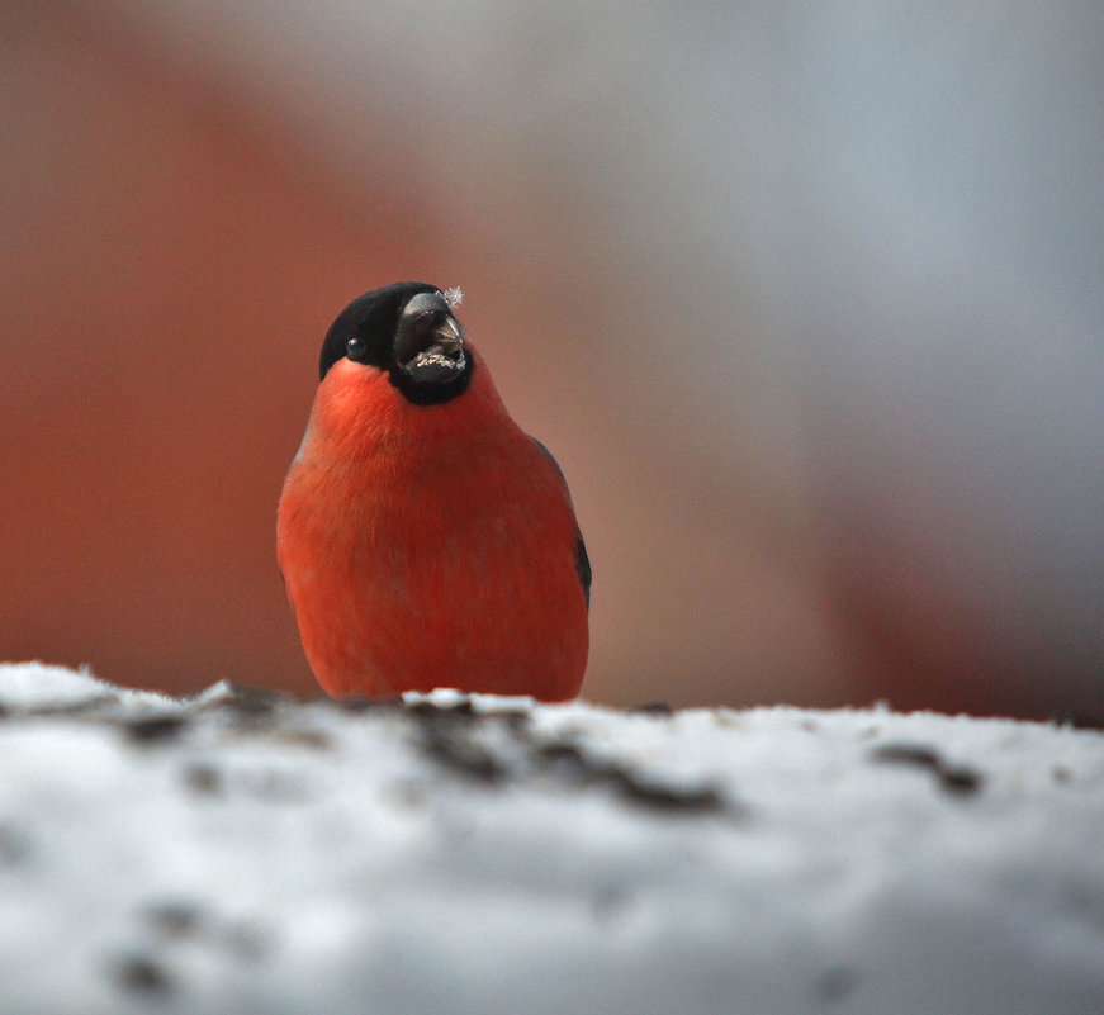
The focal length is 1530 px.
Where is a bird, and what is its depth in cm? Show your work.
Position in the image: (429, 517)
Opposite edges: (364, 297), (478, 692)
Span in pixels = √((478 − 364)² + (692 − 297)²) = 411 px
Physical span ≈ 9.0 cm
Depth = focal length × physical span ÷ span in pixels = 1530 × 9.0 ÷ 411 = 33.5 cm
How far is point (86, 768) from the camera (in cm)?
19.7
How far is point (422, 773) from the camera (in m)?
0.202
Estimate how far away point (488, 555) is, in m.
0.329
